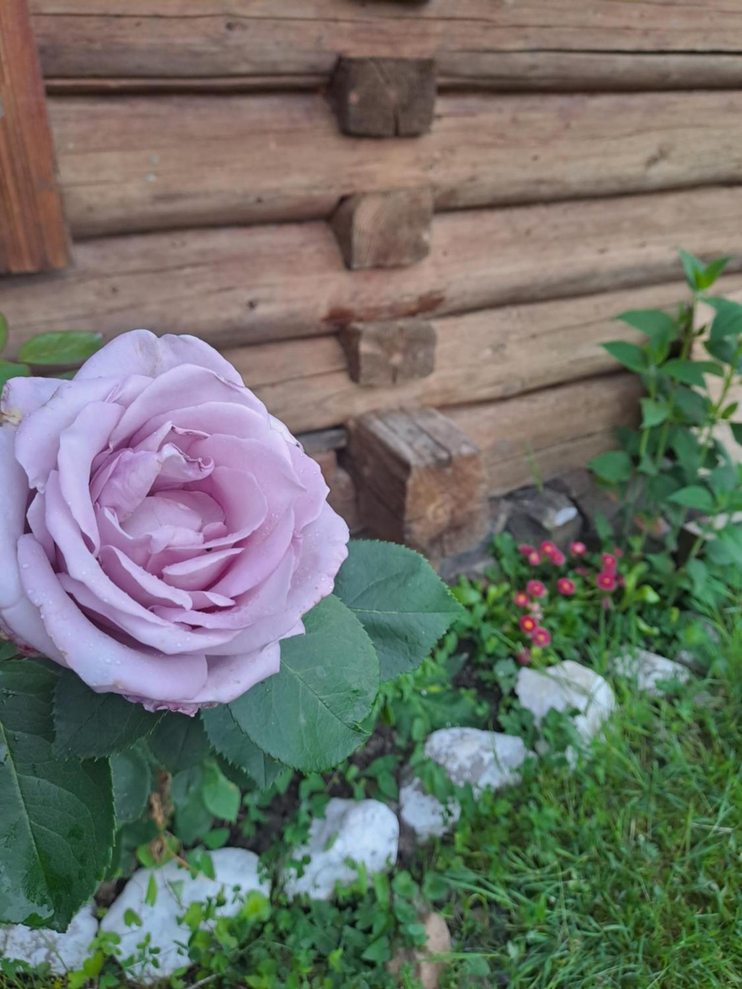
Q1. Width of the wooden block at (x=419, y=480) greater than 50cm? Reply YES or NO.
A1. NO

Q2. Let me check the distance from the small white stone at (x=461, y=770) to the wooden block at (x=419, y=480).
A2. around 43.9cm

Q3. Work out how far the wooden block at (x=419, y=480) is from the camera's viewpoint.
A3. around 152.8cm

